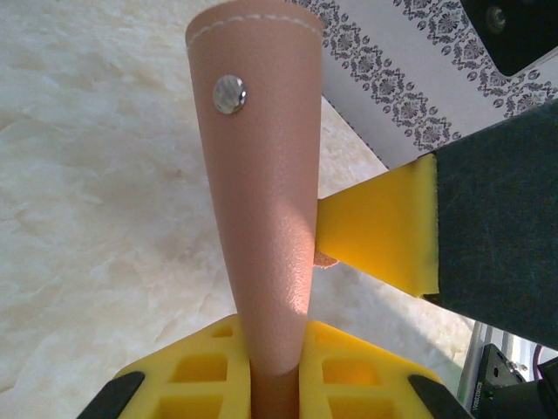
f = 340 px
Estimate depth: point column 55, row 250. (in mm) 234 millimetres.
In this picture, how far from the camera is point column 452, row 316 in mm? 454 millimetres.
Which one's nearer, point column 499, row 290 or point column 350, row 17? Point column 499, row 290.
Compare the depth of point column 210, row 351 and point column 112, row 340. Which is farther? Point column 112, row 340.
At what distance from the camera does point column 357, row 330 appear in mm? 346 millimetres.
